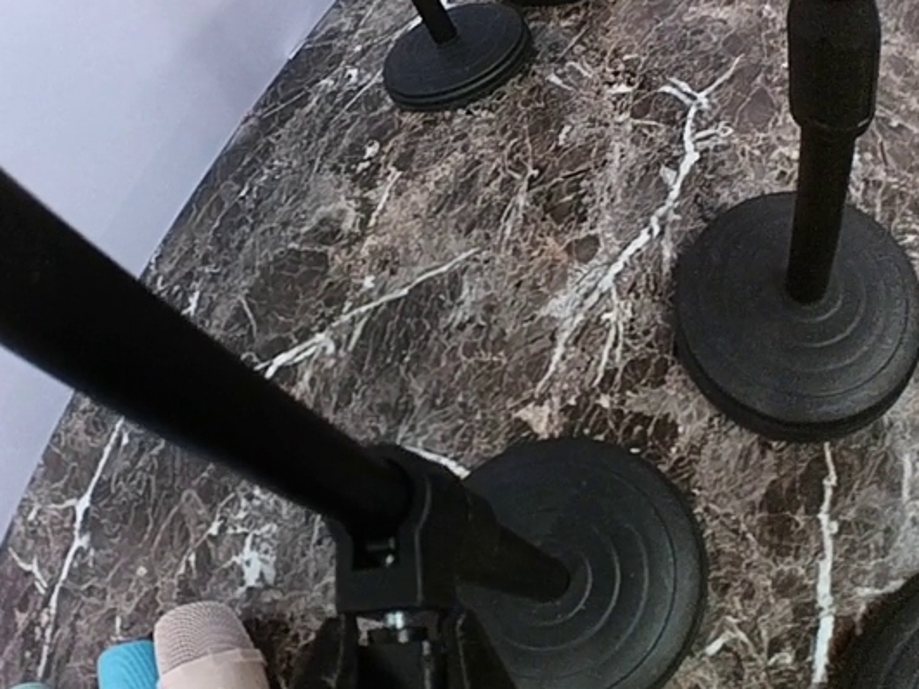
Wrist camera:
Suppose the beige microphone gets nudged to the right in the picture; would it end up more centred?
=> yes
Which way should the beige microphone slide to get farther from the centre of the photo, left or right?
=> left
